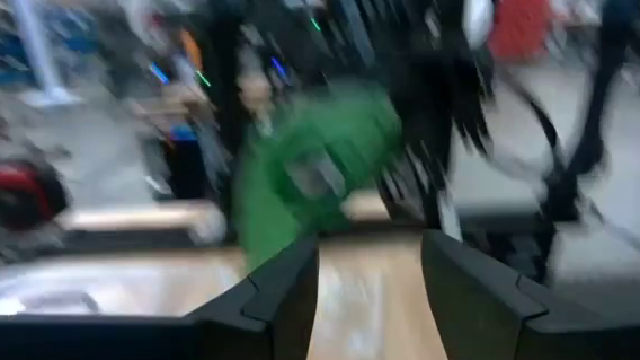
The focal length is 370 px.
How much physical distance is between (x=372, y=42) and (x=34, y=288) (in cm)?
65.6

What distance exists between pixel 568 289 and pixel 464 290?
6.036ft

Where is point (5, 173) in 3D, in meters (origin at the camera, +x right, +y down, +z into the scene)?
(-1.969, -0.042, 2.344)

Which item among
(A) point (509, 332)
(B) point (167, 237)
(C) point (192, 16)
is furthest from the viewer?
(B) point (167, 237)

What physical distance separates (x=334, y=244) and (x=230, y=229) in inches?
7.55

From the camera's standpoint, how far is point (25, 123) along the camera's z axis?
353.2cm

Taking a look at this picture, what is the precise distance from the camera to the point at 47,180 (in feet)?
7.806

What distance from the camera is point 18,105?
3.452 meters

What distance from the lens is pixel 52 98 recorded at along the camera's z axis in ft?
11.081

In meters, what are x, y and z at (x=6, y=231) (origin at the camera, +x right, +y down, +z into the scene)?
(-1.744, 0.289, 2.080)

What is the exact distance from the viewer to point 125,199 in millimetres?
2743

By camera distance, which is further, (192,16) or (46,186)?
(46,186)

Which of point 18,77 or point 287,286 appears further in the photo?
point 18,77

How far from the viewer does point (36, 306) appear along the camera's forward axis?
1.751 ft

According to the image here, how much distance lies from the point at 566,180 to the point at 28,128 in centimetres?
437.3

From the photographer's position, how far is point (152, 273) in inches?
24.44

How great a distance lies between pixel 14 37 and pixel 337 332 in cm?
410.7

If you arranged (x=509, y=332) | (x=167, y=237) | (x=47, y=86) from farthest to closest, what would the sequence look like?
(x=47, y=86) → (x=167, y=237) → (x=509, y=332)

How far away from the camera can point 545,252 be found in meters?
0.665

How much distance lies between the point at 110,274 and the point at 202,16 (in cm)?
44.5

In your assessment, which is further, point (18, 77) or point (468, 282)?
point (18, 77)

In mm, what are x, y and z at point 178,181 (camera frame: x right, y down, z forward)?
(-940, 8, 2469)

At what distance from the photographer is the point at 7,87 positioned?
11.113 ft
